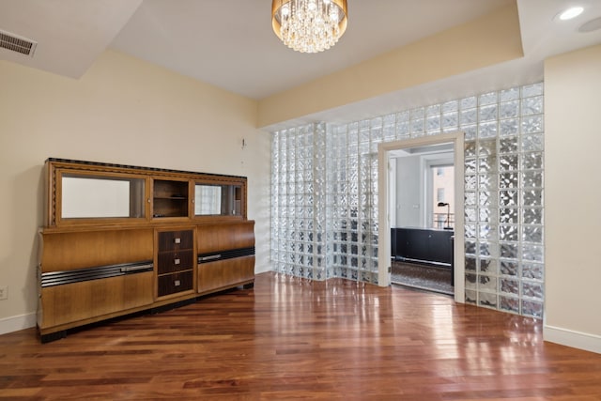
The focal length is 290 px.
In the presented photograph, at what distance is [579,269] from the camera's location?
7.89 ft

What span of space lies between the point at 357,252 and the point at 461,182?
176 centimetres

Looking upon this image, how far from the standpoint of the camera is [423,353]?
2277 millimetres

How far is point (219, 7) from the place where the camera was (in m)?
2.56

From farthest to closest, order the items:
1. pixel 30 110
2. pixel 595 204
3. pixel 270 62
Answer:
pixel 270 62 → pixel 30 110 → pixel 595 204

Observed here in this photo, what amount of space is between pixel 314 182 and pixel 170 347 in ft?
9.56

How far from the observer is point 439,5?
2514mm

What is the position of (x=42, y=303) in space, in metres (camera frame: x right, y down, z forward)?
(-2.15, 0.86, 2.39)

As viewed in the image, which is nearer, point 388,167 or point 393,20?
point 393,20

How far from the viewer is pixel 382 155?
4.09 meters

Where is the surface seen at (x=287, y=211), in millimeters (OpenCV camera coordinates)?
(-216, 192, 4879)

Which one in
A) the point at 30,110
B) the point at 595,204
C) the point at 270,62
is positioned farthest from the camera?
the point at 270,62

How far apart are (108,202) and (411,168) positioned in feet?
21.1

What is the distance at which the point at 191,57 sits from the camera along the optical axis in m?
3.46

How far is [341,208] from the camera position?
455 centimetres

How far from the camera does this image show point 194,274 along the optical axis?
344 centimetres

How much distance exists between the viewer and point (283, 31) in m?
2.04

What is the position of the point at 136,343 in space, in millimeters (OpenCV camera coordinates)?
(-1398, 1218, 2445)

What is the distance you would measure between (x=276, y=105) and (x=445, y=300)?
366 cm

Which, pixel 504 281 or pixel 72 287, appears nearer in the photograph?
pixel 72 287

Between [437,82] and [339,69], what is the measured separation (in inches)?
49.4

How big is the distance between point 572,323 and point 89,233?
4.32m
